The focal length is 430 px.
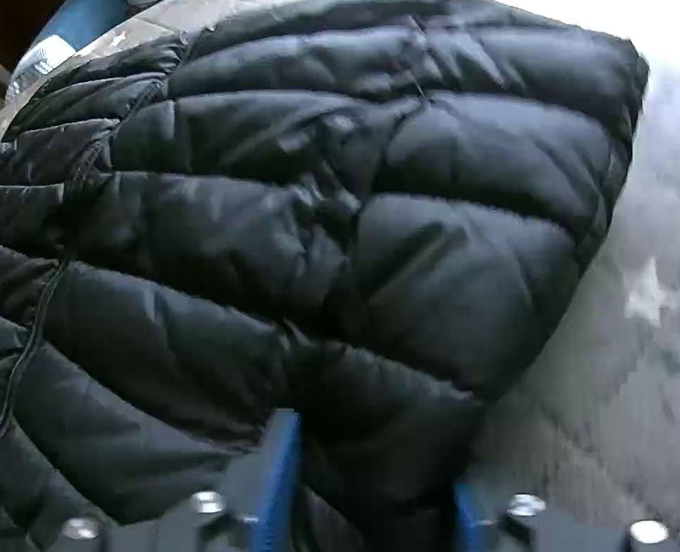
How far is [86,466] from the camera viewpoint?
109 millimetres

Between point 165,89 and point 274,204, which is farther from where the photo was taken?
point 165,89

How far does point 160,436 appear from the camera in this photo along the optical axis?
0.364ft

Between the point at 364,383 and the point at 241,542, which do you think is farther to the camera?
the point at 364,383

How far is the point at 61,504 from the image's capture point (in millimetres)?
104

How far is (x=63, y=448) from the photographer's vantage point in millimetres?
113

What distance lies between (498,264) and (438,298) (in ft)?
0.051

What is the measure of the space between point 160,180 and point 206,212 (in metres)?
0.032

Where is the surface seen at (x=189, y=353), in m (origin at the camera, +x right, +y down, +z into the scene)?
(-0.043, 0.022, 0.117)

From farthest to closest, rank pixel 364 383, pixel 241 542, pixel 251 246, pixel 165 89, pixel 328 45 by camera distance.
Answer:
pixel 165 89 → pixel 328 45 → pixel 251 246 → pixel 364 383 → pixel 241 542

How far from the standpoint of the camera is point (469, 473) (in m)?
0.085

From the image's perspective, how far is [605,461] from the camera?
0.326ft

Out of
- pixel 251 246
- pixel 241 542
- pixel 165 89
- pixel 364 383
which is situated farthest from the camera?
pixel 165 89

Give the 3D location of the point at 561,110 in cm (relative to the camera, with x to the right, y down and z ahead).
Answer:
(6.2, -4.9, 10.5)

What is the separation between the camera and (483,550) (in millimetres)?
62

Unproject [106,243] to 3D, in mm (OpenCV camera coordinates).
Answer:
(-89, -14, 146)

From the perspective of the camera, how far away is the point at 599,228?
9.7 cm

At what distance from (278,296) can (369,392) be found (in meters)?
0.036

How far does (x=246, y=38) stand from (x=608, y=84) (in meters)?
0.149

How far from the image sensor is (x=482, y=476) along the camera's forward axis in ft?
0.273

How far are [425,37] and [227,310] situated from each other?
11.2 centimetres

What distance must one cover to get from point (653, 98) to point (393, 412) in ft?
0.600

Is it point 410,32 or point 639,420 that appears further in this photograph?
point 410,32
